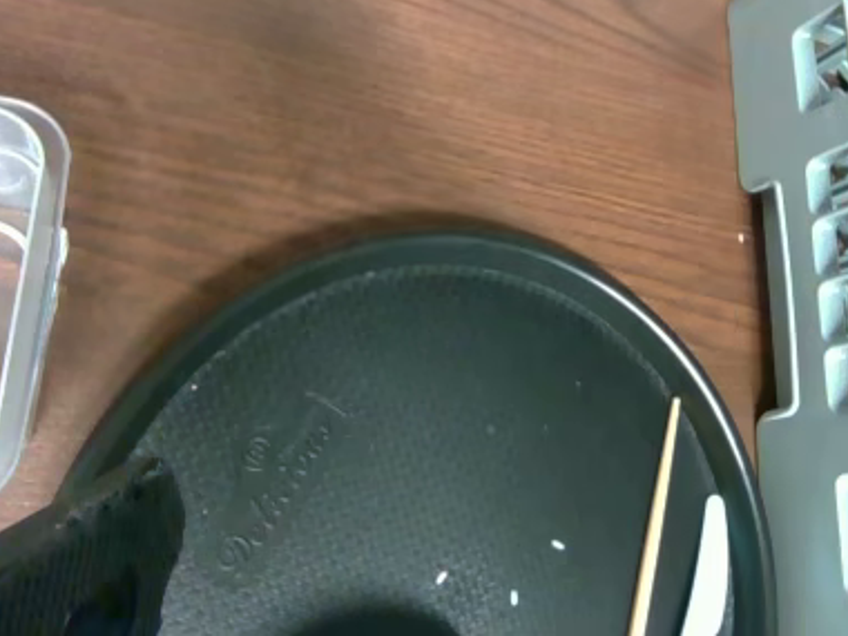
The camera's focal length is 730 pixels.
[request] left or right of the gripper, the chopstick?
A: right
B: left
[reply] A
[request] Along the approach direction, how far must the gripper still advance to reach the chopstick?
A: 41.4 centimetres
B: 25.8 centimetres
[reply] B
